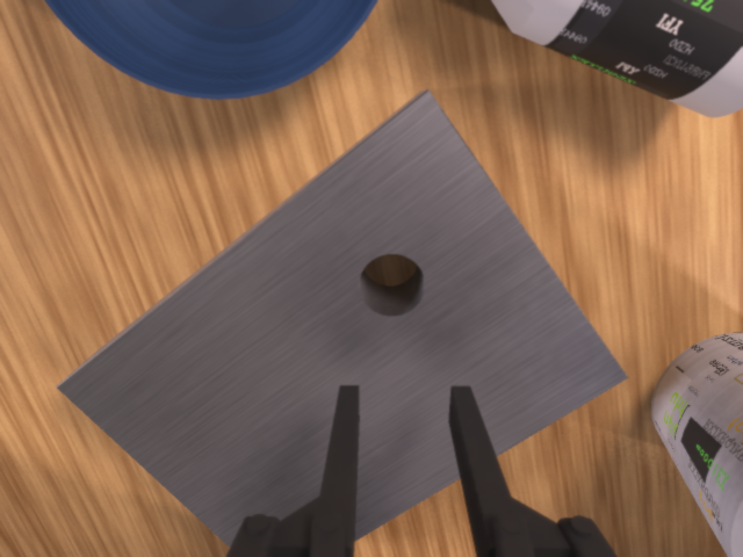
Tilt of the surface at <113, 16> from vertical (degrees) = 44
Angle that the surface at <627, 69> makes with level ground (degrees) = 72
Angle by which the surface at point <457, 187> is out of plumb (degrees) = 90
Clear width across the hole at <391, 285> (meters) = 0.022
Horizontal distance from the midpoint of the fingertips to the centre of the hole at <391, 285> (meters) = 0.033
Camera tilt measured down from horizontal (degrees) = 71
